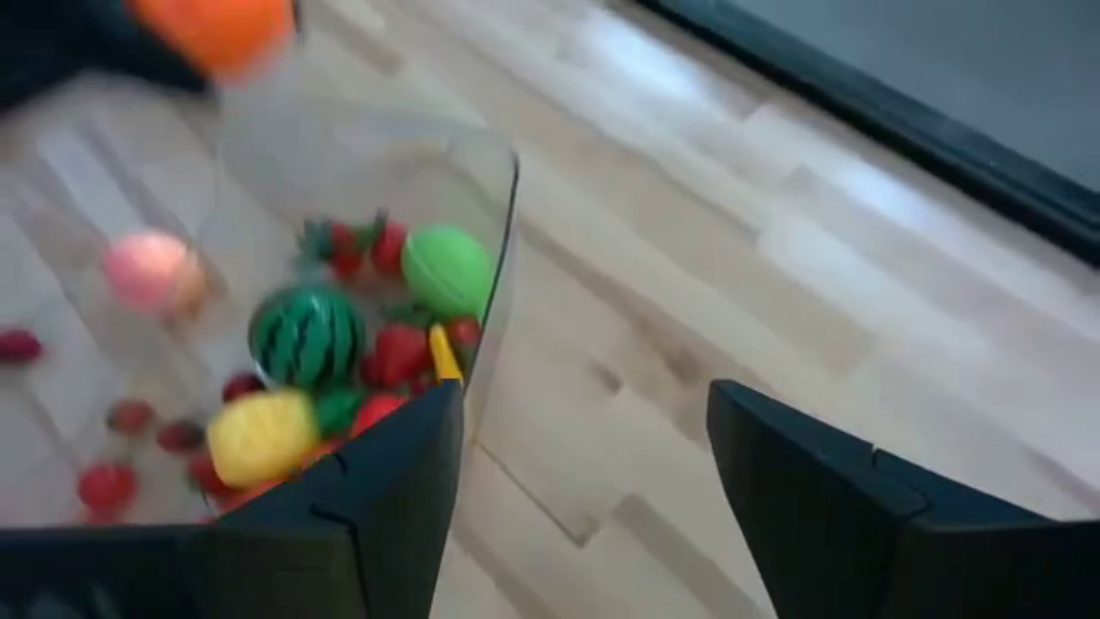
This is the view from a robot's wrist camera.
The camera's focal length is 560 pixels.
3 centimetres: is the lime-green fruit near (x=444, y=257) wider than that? yes
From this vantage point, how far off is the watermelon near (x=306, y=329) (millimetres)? Close to 303 millimetres.
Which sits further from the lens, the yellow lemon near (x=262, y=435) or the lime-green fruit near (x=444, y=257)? The lime-green fruit, by depth.
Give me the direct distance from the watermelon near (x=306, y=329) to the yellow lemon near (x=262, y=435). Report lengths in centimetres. That's roughly 5.9 centimetres.
